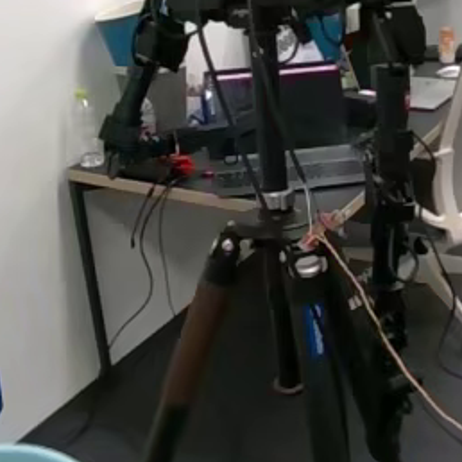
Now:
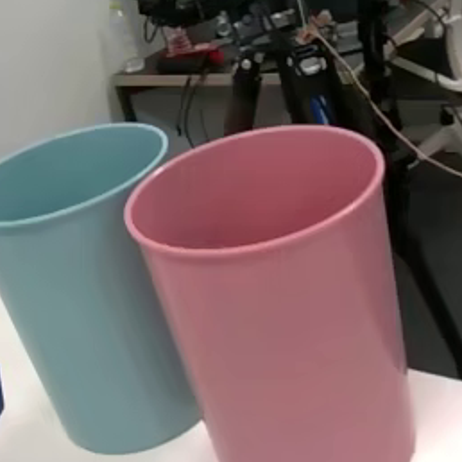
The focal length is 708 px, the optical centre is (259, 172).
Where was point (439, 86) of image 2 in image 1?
[422, 221]
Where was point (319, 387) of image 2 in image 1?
out of view
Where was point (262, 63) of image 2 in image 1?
[247, 248]
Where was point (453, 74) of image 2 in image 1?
[437, 208]
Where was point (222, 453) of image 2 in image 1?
out of view
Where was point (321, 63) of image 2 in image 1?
[321, 264]
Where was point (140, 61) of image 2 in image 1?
[100, 156]
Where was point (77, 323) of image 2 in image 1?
out of view
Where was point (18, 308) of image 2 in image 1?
out of view
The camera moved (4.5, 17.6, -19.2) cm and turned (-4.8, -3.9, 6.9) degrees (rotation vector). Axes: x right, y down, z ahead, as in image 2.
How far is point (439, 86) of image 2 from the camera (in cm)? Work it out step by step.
Match in image 1: (422, 221)
Lens distortion: small
Corrected for the turn = (422, 221) rotated by (4.8, 3.9, -6.9) degrees = (475, 139)
Disparity in y = 139 - 86 = 53 px
Pixels from centre = 139 - 172 = -33 px
Depth = (focal length * move down - pixels from centre * move ahead) / disparity = (708 * 17.6 - (-33) * (-19.2)) / 53 = (12460.8 - 633.6) / 53 = 11827.2 / 53 = 223.2 cm
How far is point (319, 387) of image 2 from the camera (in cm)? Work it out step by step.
Match in image 1: out of view, so can't triangulate
Estimated depth ~ 41.6 cm
